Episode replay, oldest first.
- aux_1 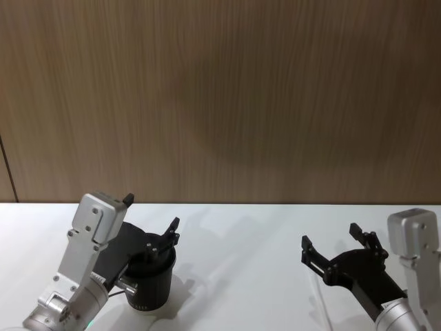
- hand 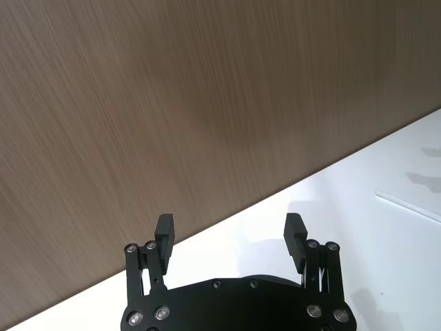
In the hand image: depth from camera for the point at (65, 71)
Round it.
From where the picture was taken, the point at (65, 71) is about 12 inches away.

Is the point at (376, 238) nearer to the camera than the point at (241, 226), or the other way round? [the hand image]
Between the point at (376, 238) and the point at (241, 226), the nearer to the camera turns out to be the point at (376, 238).

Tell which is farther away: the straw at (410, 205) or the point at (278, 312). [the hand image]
Between the point at (278, 312) and the straw at (410, 205), the one that lies farther from the camera is the straw at (410, 205).

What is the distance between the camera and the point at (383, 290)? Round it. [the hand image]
The point at (383, 290) appears at a camera distance of 10 inches.

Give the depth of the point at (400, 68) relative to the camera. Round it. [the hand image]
Looking through the camera, the point at (400, 68) is about 20 inches away.

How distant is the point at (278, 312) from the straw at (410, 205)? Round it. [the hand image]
The vector from the straw at (410, 205) to the point at (278, 312) has a length of 13 inches.

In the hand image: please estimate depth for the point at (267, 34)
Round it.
From where the picture was taken, the point at (267, 34) is about 15 inches away.

